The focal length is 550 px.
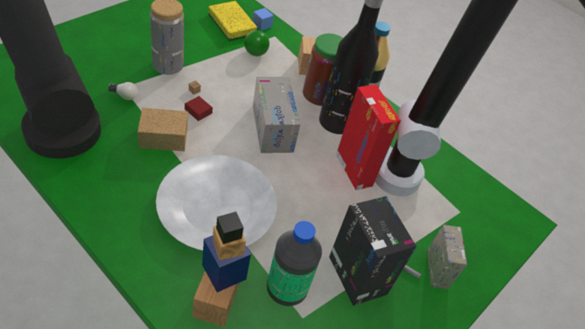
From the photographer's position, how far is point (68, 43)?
45.96 inches

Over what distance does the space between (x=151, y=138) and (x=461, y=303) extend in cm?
60.6

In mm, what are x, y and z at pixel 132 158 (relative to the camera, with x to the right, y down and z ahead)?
(-289, -11, 993)

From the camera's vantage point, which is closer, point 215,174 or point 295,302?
point 295,302

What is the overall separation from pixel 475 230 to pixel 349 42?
1.355 ft

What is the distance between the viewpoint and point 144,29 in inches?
48.74

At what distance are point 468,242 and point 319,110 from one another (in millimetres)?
400

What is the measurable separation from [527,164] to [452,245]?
6.063 ft

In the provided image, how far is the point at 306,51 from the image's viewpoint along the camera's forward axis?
3.867ft

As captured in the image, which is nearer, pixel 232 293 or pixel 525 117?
pixel 232 293

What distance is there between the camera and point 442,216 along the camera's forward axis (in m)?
1.02

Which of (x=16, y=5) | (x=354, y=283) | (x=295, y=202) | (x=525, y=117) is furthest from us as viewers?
(x=525, y=117)

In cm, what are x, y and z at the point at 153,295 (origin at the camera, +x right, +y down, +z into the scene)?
(-21.0, 19.8, 83.0)

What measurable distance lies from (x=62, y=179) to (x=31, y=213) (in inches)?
45.83

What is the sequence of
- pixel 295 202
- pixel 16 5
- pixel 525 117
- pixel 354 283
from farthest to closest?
pixel 525 117 > pixel 295 202 > pixel 354 283 > pixel 16 5

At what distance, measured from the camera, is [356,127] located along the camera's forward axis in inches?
38.43

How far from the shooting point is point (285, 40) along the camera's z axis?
4.236 feet

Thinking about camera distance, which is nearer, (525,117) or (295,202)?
(295,202)

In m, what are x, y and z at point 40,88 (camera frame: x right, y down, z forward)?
(-0.400, -0.121, 0.870)

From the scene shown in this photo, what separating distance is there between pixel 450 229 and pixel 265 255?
307mm

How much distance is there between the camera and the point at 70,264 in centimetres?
185.7

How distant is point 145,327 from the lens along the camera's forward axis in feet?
5.76

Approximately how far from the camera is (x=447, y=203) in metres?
1.04
